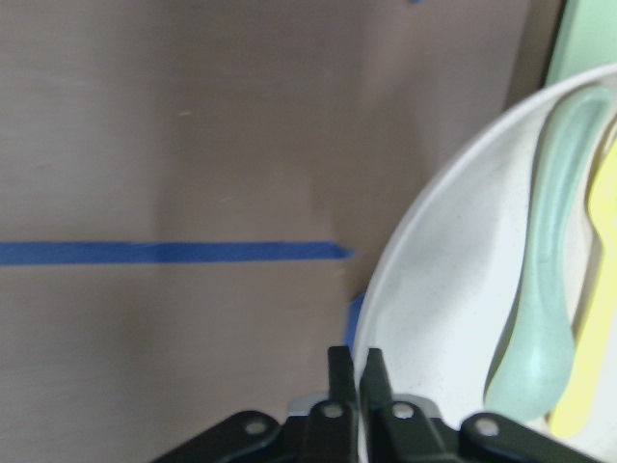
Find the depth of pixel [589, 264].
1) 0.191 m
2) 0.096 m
1) 0.191 m
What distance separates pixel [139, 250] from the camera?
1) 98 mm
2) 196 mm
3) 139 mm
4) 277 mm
2) 196 mm
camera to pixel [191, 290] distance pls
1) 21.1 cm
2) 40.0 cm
1) 21.1 cm
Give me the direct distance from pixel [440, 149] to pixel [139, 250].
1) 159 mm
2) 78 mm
1) 159 mm
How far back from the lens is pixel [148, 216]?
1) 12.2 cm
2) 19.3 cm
2) 19.3 cm
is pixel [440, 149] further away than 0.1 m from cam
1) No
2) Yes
2) Yes
